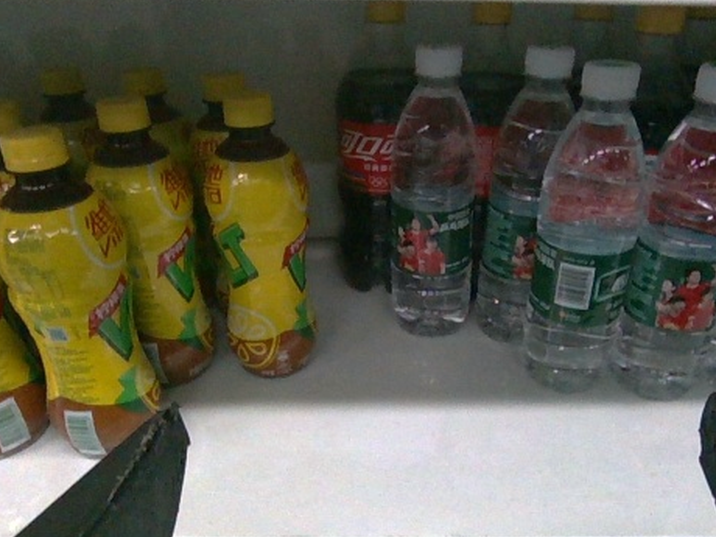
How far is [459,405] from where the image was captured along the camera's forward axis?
43.5 centimetres

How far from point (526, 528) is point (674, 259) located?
0.186 m

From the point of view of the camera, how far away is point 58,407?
1.223 feet

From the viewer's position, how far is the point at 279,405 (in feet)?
1.438

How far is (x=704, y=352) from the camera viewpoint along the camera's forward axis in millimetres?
417

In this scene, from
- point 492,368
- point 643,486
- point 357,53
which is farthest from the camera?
point 357,53

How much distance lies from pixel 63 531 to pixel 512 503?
0.332 meters

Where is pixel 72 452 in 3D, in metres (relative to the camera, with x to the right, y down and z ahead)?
(-0.183, 0.119, 0.403)

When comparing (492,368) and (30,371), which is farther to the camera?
(492,368)

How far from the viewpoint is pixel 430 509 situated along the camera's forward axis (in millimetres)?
356

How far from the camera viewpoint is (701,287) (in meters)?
0.378

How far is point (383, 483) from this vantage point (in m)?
0.375

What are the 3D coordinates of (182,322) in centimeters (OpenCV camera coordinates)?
(-12.1, 3.8, 43.6)

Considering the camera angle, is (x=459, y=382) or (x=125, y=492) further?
(x=459, y=382)

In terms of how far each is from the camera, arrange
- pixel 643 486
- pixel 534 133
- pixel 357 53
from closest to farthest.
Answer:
pixel 643 486, pixel 534 133, pixel 357 53

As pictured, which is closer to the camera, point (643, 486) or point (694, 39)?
point (643, 486)

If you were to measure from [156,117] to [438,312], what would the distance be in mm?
255

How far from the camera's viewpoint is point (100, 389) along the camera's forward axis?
369 mm

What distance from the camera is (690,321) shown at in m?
0.391

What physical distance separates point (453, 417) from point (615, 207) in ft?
0.570

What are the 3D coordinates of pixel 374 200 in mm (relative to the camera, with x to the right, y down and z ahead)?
(13, -55, 510)

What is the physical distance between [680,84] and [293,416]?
0.342m

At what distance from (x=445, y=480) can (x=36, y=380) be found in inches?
10.46
